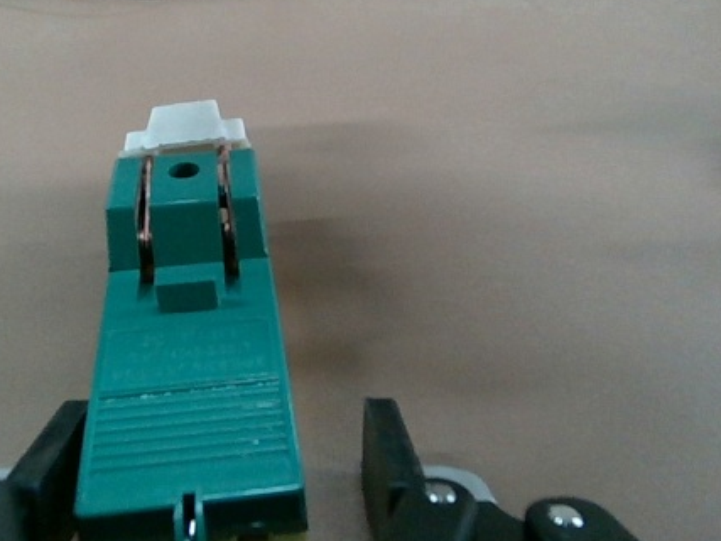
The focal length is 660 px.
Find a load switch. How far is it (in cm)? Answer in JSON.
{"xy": [189, 389], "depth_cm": 14.1}
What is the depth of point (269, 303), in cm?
16.2
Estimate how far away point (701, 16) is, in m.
0.424
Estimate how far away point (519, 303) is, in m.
0.202
